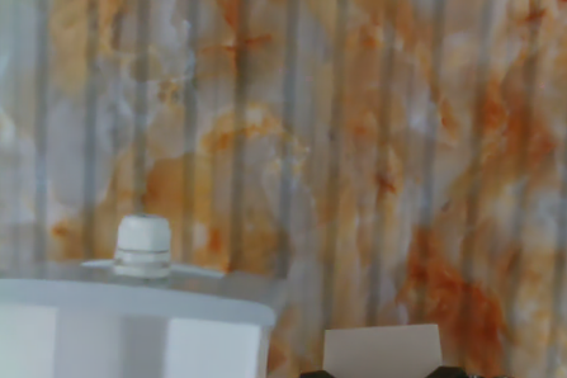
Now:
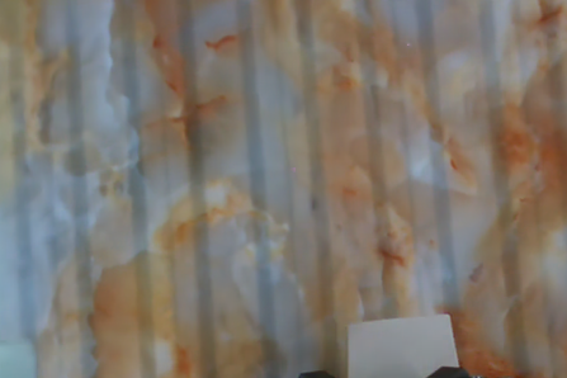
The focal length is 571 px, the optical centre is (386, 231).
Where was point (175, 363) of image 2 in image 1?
[209, 241]
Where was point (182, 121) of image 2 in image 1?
[233, 50]
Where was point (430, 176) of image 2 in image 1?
[424, 128]
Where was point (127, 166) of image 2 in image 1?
[183, 80]
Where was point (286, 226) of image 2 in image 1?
[307, 149]
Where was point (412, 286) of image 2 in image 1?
[398, 209]
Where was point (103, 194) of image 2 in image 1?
[161, 100]
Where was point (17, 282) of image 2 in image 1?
[83, 160]
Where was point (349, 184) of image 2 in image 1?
[361, 124]
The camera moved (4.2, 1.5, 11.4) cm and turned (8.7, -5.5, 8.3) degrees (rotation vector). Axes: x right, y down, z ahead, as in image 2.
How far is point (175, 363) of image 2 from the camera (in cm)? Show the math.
Match in image 1: (209, 241)
Lens distortion: small
With the camera's turn undone = (209, 241) rotated by (-8.7, 5.5, -8.3) degrees = (274, 349)
Parallax in x = 274 - 175 = 99 px
Pixels from centre = 274 - 386 = -112 px
Depth = (focal length · move right - pixels from centre · move ahead) / parallax = (571 · 4.2 - (-112) · 11.4) / 99 = (2398.2 - (-1276.8)) / 99 = 3675 / 99 = 37.1 cm
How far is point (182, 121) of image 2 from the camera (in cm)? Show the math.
Match in image 1: (233, 50)
Lens distortion: small
With the camera's turn undone = (233, 50) rotated by (-8.7, 5.5, -8.3) degrees = (277, 163)
Parallax in x = 277 - 182 = 95 px
Pixels from centre = 277 - 386 = -109 px
Depth = (focal length · move right - pixels from centre · move ahead) / parallax = (571 · 4.2 - (-109) · 11.4) / 95 = (2398.2 - (-1242.6)) / 95 = 3640.8 / 95 = 38.3 cm
